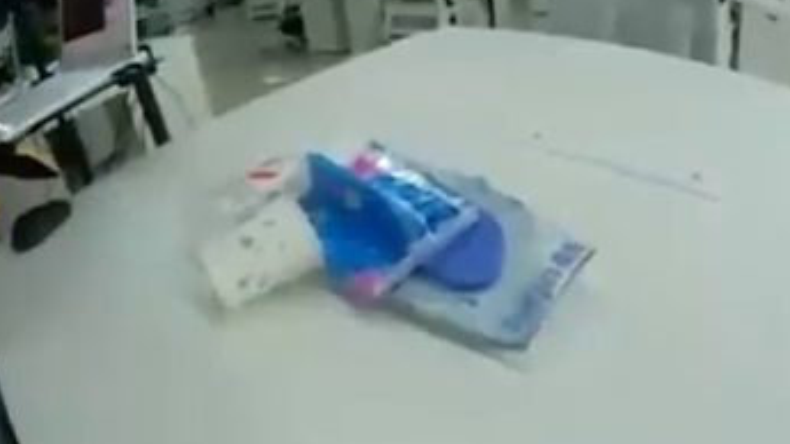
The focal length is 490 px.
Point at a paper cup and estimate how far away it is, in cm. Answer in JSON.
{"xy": [269, 248], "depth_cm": 34.8}
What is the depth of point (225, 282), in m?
0.346
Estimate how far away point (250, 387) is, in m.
0.309
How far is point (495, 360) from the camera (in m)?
0.293
